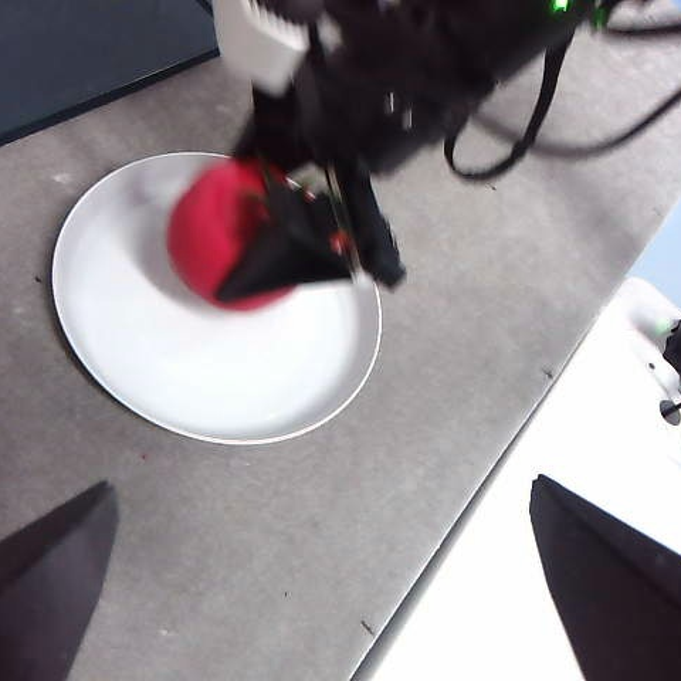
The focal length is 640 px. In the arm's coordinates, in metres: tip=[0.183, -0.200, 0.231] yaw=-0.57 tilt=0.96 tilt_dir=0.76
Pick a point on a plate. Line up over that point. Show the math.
Plate: pixel (212, 375)
Where the gripper would land: (178, 645)
Offset right in the picture ≈ 0.001 m
Offset up in the picture ≈ 0.132 m
Picture right, in the arm's axes = (cos(yaw), sin(yaw)) = (cos(-0.57), sin(-0.57)) = (0.842, -0.540)
Picture up, in the arm's axes = (-sin(yaw), cos(yaw)) = (0.540, 0.842)
Move = offset right × picture right + offset up × picture up = 0.001 × (0.842, -0.540) + 0.132 × (0.540, 0.842) = (0.072, 0.111) m
Goal = tip + move = (0.183, -0.200) + (0.072, 0.111) = (0.255, -0.089) m
Distance to move = √(0.072² + 0.111²) = 0.132 m
Lined up already (within 0.02 m)? 0.132 ≥ 0.02, so no
